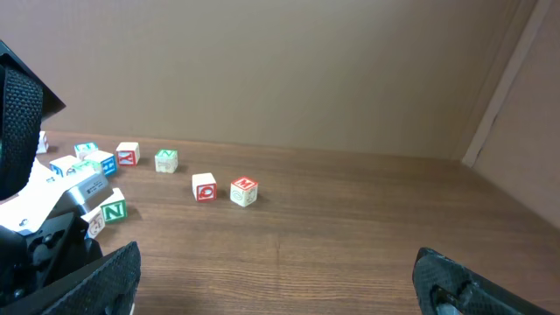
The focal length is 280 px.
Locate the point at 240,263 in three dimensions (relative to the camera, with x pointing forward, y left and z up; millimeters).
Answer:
(329, 43, -125)

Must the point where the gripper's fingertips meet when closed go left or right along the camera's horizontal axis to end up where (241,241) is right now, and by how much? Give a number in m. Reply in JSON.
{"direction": "left", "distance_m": 0.045}

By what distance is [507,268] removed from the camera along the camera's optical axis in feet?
1.221

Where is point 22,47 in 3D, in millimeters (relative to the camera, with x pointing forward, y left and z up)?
(515, 467, 199)

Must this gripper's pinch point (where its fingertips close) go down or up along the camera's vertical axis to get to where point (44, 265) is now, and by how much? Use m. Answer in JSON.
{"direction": "down", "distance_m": 0.027}

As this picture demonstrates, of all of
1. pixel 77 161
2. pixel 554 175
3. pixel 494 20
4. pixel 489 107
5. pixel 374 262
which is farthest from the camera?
pixel 489 107

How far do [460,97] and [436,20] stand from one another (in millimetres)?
181

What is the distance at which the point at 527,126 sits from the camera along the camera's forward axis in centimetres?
55.6

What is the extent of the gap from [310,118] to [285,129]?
0.058 meters

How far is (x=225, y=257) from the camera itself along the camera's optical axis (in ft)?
1.096

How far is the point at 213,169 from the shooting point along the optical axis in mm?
519

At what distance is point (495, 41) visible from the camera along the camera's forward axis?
575 millimetres

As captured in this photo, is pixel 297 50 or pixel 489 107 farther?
pixel 489 107

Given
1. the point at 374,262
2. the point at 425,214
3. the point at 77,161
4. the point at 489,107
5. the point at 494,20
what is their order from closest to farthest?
1. the point at 374,262
2. the point at 77,161
3. the point at 425,214
4. the point at 494,20
5. the point at 489,107

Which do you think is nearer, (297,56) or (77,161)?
(77,161)

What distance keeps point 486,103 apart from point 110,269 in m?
0.775

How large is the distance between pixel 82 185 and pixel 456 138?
0.734 m

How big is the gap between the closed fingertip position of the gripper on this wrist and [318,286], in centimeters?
24.7

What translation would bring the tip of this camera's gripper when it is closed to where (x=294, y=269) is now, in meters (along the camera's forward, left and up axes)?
(0.235, -0.020, -0.097)

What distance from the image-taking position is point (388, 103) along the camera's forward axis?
61.8 cm

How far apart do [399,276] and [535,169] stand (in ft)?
1.341

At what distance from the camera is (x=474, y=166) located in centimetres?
67.1

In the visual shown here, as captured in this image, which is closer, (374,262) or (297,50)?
(374,262)

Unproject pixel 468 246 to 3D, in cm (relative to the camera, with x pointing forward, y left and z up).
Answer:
(40.4, -27.4, -12.9)

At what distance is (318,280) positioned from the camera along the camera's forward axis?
0.319 m

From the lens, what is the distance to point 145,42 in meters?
0.527
